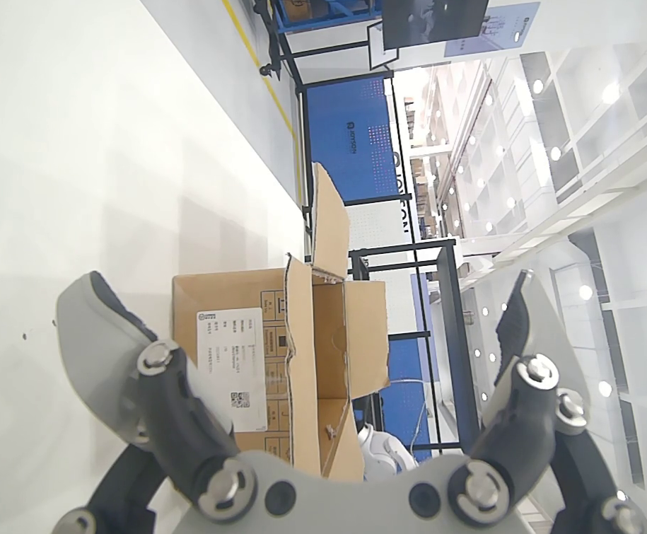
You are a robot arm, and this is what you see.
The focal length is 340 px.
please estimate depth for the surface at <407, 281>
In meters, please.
3.332 m
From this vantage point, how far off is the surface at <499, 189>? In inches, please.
211.0 in
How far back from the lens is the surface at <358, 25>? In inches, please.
120.0 in
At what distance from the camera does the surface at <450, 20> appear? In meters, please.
2.521 m
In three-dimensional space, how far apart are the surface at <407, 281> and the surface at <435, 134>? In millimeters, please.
3153 mm
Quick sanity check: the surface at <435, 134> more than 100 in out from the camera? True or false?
true
